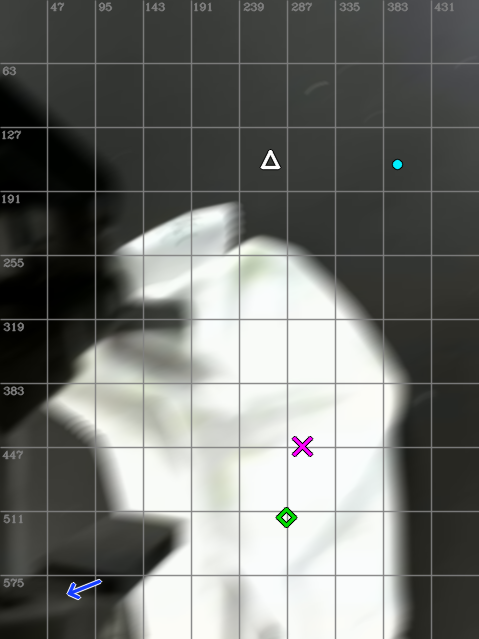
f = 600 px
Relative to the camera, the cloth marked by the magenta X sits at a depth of 18.1 centimetres.
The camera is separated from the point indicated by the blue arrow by 11.6 centimetres.
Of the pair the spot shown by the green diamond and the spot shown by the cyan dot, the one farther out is the spot shown by the cyan dot.
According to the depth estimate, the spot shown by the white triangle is 23.3 centimetres from the camera.
